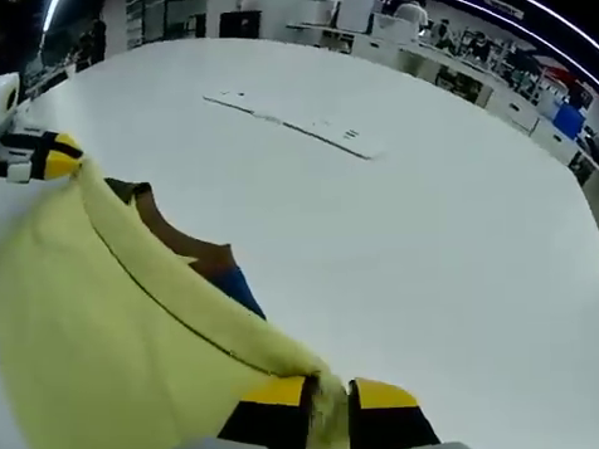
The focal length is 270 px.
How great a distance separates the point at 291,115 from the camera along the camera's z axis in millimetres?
338

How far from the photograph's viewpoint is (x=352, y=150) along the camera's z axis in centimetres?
28.6

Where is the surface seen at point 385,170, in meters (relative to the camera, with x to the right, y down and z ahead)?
(0.089, -0.058, 0.266)

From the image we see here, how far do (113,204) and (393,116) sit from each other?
39.5cm

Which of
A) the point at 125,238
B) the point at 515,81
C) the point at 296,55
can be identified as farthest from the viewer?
the point at 515,81

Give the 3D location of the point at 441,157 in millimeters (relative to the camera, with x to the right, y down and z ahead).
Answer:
(183, -93, 308)

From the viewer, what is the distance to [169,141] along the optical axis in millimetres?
282

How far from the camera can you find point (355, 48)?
1.802 metres

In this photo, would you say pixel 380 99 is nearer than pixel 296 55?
Yes

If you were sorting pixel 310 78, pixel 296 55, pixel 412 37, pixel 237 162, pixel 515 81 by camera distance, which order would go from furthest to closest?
1. pixel 515 81
2. pixel 412 37
3. pixel 296 55
4. pixel 310 78
5. pixel 237 162

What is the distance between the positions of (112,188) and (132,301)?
0.142m

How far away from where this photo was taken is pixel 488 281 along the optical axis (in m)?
0.177

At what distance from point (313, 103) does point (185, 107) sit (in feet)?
0.647

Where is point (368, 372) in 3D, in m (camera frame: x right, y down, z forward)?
(0.037, 0.082, 0.127)

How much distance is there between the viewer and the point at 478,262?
7.47 inches

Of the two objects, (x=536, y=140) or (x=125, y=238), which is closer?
(x=125, y=238)

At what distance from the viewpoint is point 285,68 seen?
539 mm

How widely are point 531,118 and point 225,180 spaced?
2150 millimetres

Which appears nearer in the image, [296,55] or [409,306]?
[409,306]

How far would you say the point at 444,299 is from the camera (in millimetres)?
163

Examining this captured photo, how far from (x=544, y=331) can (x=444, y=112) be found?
469 mm

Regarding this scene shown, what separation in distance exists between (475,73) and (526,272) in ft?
7.668

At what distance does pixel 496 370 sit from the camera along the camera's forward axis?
0.404 ft
